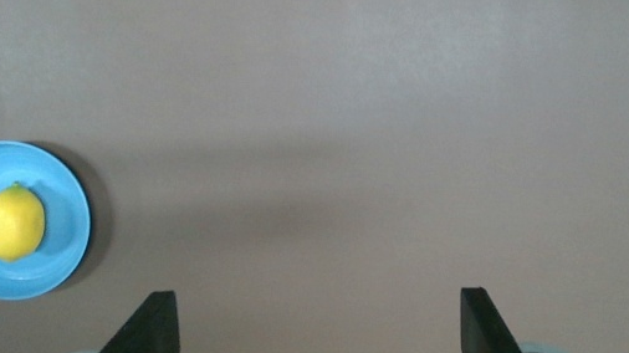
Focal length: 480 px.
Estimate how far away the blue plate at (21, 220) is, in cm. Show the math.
Real size ≈ 19.8 cm
Edges: (21, 143), (21, 298)
Size in pixels = 298 - 143 = 155 px
Depth = focal length * real size / size in pixels = 480 * 19.8 / 155 = 61.3 cm
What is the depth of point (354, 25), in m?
0.60
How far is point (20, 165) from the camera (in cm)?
60.3
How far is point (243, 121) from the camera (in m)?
0.61
